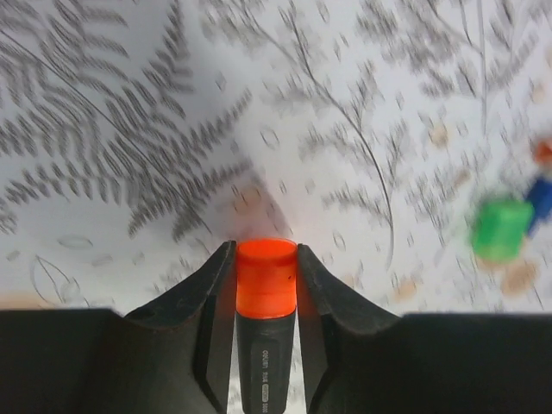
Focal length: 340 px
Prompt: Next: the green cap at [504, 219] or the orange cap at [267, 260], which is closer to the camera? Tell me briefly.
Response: Closer: the orange cap

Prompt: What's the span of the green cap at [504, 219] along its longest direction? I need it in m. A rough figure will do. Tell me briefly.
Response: 0.03 meters.

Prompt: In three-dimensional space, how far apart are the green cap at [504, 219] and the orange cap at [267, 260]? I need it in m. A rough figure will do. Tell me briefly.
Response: ~0.14 meters

